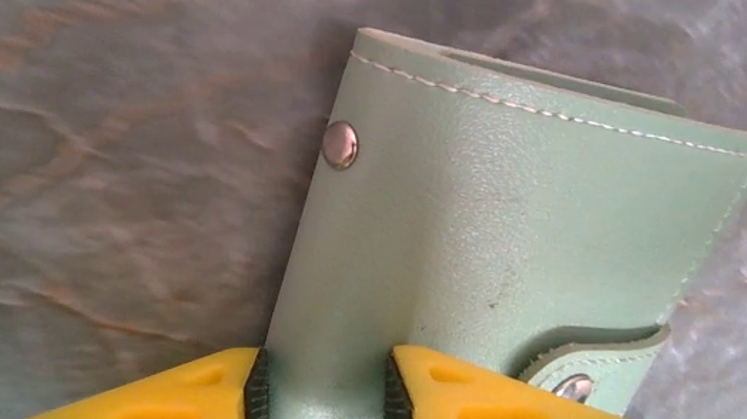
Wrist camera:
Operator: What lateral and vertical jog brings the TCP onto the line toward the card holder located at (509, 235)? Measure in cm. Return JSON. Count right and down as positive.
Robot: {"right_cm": 2.7, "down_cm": -2.7}
